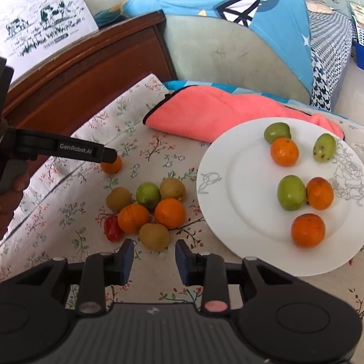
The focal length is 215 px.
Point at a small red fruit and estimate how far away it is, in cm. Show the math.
Position in the image: (112, 228)
Edge pixels: (107, 217), (118, 242)
Size in the image = sqrt((118 - 107)^2 + (242 - 217)^2) = 27 px
True size: about 3.0 cm
Distance from the camera = focal length * true size / size in the image = 215 * 3.0 / 27 = 23.9 cm
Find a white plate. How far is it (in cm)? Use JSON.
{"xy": [213, 202], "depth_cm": 20.4}
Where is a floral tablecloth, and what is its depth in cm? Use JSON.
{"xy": [63, 207], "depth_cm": 30.1}
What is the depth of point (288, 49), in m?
0.232
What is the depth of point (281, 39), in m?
0.225
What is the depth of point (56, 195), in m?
0.330
